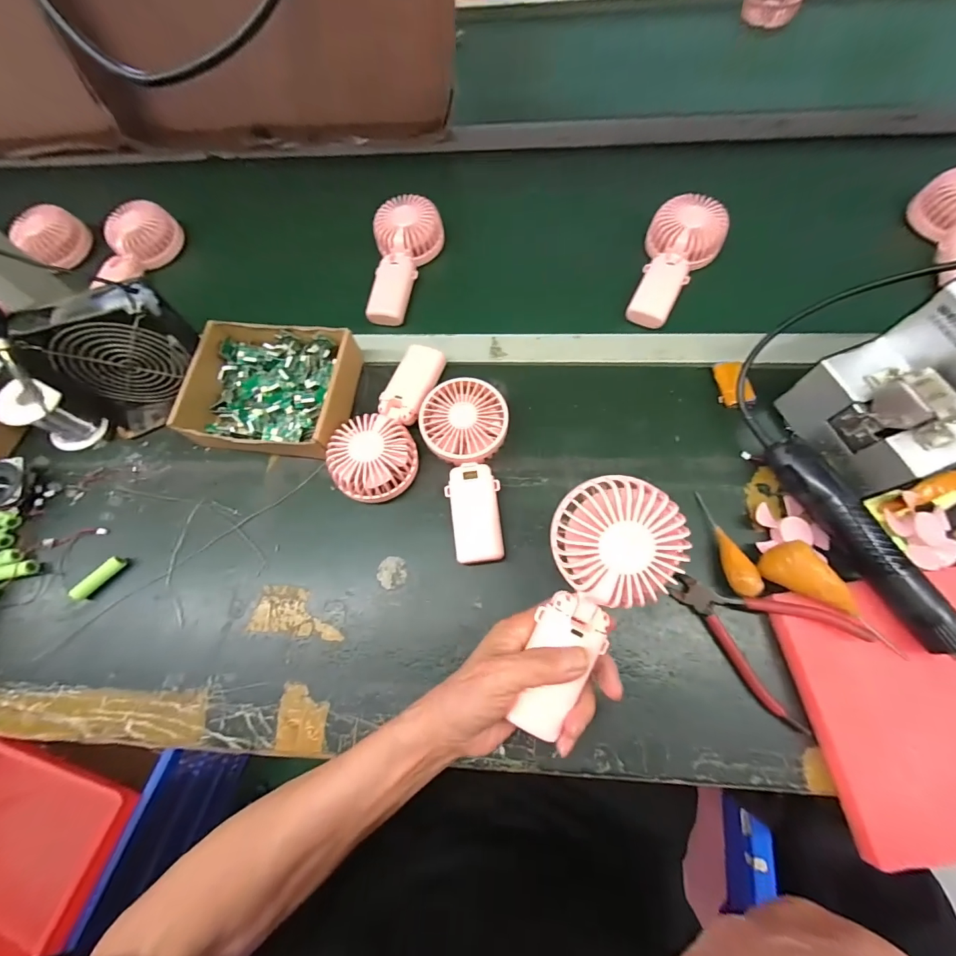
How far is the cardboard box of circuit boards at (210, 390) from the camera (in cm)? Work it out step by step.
Edges: (179, 390), (357, 390)
Real span ≈ 19.8 cm
Apparent span = 357 - 179 = 178 px
Focal length ≈ 410 px
Distance from the camera = focal length * real span / apparent span = 410 * 19.8 / 178 = 45.6 cm
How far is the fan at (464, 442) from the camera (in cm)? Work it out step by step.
Edges: (463, 377), (463, 564)
Real span ≈ 19.0 cm
Apparent span = 564 - 377 = 187 px
Distance from the camera = focal length * real span / apparent span = 410 * 19.0 / 187 = 41.7 cm
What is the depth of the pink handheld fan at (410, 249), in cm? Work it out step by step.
Edges: (411, 194), (401, 325)
Real span ≈ 16.8 cm
Apparent span = sqrt((411 - 401)^2 + (325 - 194)^2) = 131 px
Distance from the camera = focal length * real span / apparent span = 410 * 16.8 / 131 = 52.6 cm
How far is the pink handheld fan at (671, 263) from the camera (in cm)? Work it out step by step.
Edges: (706, 195), (640, 327)
Real span ≈ 18.0 cm
Apparent span = sqrt((706 - 640)^2 + (327 - 195)^2) = 148 px
Distance from the camera = focal length * real span / apparent span = 410 * 18.0 / 148 = 49.9 cm
